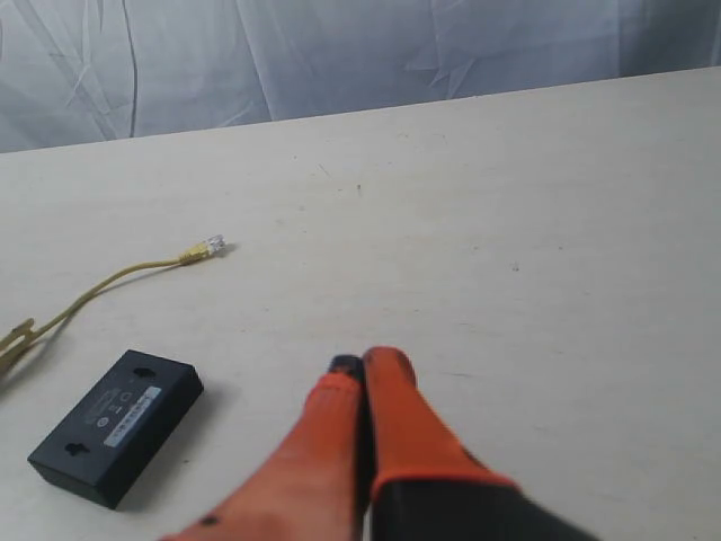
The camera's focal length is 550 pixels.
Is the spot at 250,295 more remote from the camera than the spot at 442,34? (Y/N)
N
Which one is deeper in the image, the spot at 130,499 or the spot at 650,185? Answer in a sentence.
Out of the spot at 650,185 and the spot at 130,499, the one further from the camera is the spot at 650,185.
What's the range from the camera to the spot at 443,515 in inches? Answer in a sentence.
The camera is separated from the spot at 443,515 by 2.5in.
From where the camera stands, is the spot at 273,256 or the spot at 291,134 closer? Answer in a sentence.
Comparing how far the spot at 273,256 and the spot at 291,134 are from the camera, the nearer is the spot at 273,256.
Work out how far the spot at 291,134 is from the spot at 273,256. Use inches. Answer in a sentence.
Going straight from the spot at 291,134 to the spot at 273,256 covers 9.7in.
